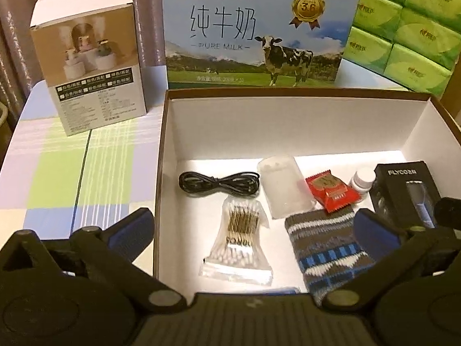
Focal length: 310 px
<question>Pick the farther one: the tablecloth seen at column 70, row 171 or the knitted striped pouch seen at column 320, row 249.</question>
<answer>The tablecloth.</answer>
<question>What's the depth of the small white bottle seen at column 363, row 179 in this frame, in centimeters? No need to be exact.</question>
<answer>~34cm.</answer>
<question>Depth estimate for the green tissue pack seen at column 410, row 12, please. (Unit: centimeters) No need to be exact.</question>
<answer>~47cm.</answer>
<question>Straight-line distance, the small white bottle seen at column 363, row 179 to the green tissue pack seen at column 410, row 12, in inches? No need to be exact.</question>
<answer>~13in.</answer>
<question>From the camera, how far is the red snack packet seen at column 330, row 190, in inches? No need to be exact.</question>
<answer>~13in.</answer>
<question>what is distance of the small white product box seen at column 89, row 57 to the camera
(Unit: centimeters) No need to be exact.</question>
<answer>~33cm.</answer>
